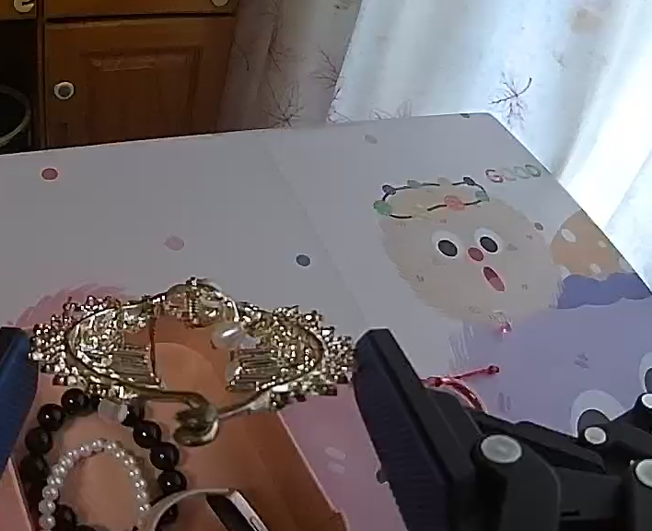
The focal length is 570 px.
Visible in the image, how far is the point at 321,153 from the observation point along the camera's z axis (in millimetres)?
497

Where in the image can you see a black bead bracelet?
[75, 430]

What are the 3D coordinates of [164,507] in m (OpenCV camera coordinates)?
(-0.067, 0.112, 0.233)

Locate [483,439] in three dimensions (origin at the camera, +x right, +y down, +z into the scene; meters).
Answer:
(0.027, 0.029, 0.089)

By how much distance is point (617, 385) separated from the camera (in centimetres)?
41.3

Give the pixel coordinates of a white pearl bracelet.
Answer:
[64, 507]

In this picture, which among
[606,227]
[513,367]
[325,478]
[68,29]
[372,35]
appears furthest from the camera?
[68,29]

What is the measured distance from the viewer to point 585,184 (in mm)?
565

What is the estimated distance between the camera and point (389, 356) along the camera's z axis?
11.1 cm

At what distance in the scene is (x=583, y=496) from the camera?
3.18 inches

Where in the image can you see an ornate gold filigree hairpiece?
(194, 352)

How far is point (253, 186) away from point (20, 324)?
0.698 feet

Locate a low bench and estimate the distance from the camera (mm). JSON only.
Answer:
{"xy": [174, 200], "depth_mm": 409}

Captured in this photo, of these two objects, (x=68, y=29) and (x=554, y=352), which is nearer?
(x=554, y=352)

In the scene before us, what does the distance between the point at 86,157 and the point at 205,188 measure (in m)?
0.10

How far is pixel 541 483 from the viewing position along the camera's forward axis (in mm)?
77

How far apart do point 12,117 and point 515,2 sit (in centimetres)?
99.2

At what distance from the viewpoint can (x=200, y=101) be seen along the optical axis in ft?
3.30

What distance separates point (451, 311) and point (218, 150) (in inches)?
9.04

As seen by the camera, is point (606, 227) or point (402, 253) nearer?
point (402, 253)

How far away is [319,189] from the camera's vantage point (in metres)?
0.46
